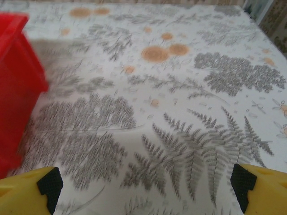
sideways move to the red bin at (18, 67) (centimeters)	left 11
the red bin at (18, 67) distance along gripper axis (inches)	3
